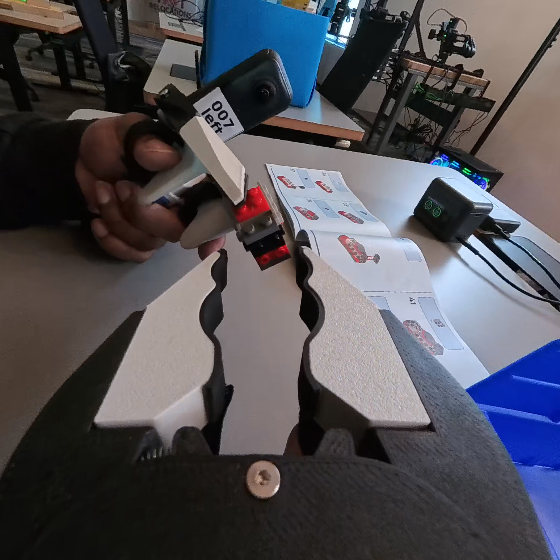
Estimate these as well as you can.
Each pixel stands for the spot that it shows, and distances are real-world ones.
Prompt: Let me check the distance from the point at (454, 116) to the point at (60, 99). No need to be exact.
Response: The segment joining the point at (454, 116) and the point at (60, 99) has a length of 3.5 m.

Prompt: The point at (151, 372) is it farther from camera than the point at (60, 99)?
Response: No

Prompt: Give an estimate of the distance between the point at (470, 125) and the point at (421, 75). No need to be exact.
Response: In the real scene, the point at (470, 125) and the point at (421, 75) are separated by 0.8 m, point to point.

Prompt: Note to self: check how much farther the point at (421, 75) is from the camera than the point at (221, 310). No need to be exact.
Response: Depth-wise, the point at (421, 75) exceeds the point at (221, 310) by 2.2 m.

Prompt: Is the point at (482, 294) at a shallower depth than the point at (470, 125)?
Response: Yes

